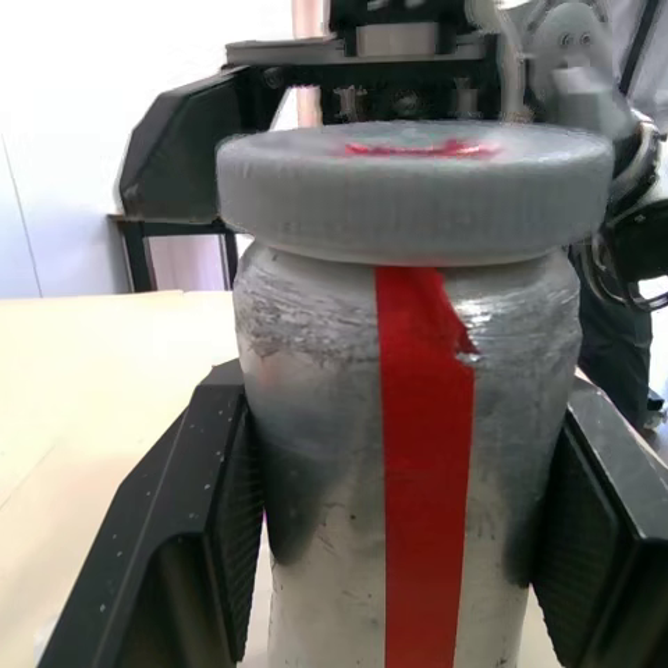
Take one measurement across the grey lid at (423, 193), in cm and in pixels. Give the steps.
Physical size ~ 4.4 cm
Endpoints: (220, 193), (607, 193)
Size in the image = 607 - 220 = 387 px
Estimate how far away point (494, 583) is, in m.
0.073
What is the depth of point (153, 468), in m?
0.067
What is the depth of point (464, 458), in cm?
6.3
